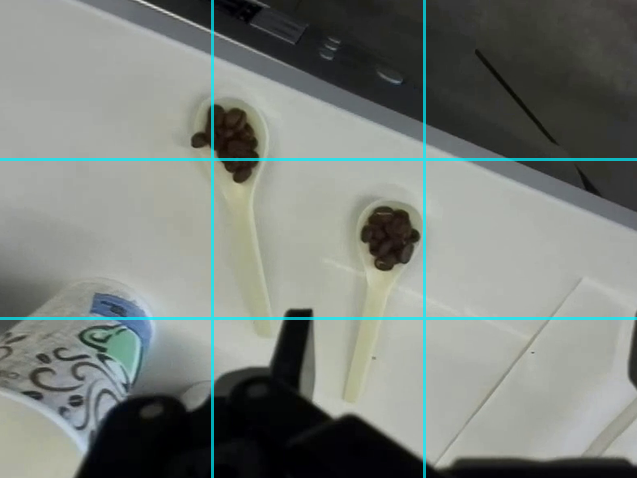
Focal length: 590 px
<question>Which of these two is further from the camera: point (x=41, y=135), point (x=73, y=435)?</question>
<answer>Point (x=41, y=135)</answer>
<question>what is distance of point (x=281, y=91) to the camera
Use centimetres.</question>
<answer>29.6 centimeters</answer>
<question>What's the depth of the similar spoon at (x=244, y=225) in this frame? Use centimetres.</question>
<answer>32.4 centimeters</answer>
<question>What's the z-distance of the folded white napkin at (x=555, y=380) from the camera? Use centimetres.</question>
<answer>35.5 centimeters</answer>
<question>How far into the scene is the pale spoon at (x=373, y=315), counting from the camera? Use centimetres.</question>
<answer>34.8 centimeters</answer>
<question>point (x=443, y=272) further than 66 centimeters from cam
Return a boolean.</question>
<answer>False</answer>
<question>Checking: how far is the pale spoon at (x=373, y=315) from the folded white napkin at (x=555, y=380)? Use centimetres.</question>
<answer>12.2 centimeters</answer>
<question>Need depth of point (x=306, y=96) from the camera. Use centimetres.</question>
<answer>29.6 centimeters</answer>
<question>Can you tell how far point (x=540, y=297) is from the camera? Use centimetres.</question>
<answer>33.1 centimeters</answer>
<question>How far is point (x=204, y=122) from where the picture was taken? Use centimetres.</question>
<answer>30.3 centimeters</answer>
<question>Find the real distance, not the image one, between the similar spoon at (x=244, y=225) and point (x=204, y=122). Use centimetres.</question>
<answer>5.8 centimeters</answer>
